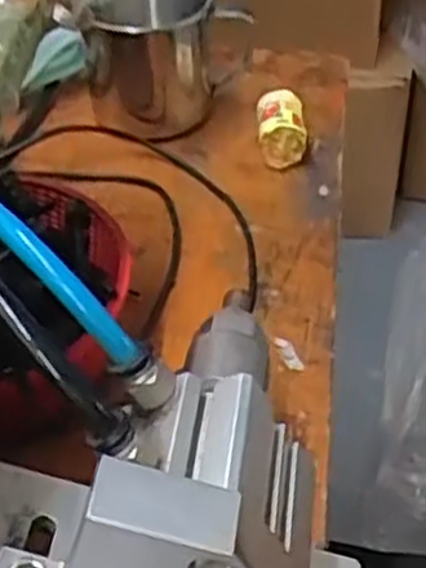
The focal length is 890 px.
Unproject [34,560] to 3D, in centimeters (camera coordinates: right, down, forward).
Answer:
(-5.2, 7.9, 25.1)

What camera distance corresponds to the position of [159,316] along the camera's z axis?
424mm

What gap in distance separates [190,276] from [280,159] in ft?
0.345

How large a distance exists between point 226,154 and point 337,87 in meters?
0.098

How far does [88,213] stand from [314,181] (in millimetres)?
145

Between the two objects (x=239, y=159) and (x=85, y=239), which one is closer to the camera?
(x=85, y=239)

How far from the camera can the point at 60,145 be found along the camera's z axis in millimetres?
513

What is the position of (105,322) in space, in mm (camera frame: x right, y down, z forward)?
(-30, 11, 249)

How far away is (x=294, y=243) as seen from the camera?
0.458 metres

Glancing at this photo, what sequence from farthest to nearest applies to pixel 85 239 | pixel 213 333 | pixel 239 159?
pixel 239 159 → pixel 85 239 → pixel 213 333

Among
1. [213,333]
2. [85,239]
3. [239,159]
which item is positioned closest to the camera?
[213,333]

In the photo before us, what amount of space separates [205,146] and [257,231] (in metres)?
0.083

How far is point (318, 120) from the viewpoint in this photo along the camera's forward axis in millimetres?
543

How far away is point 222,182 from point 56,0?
0.177 metres

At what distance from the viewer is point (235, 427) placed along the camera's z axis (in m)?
0.248

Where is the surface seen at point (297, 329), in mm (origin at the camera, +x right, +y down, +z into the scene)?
(39, 21, 411)

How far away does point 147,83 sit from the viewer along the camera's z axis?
0.520 metres

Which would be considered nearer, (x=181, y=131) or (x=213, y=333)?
(x=213, y=333)

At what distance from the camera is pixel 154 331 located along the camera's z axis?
42.0cm

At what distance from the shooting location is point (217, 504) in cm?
22.3

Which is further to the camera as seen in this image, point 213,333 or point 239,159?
point 239,159

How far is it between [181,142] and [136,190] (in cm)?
5.2

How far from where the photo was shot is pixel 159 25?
51.8 cm
